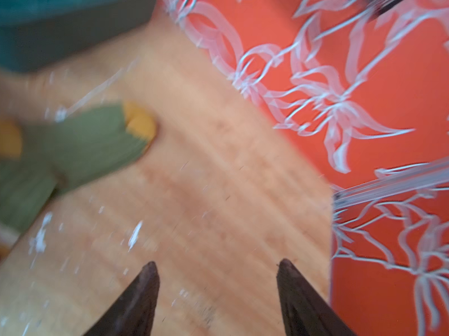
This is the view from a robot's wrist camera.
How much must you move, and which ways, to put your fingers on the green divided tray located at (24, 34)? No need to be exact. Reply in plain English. 203mm left, 112mm up and 176mm forward.
